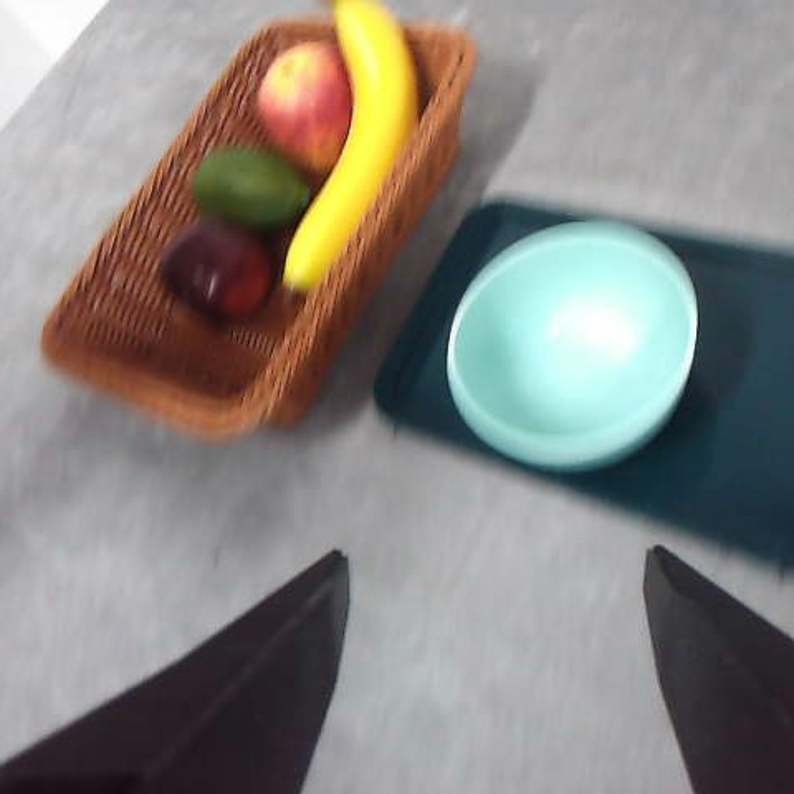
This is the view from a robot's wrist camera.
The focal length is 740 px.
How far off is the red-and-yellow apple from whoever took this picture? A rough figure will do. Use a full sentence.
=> The camera sees the red-and-yellow apple at a depth of 48 cm.
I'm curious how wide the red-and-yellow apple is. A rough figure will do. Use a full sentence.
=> The span of the red-and-yellow apple from edge to edge is 6 cm.
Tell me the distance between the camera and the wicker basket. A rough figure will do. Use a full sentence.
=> From the viewpoint of this photo, the wicker basket is 50 cm away.
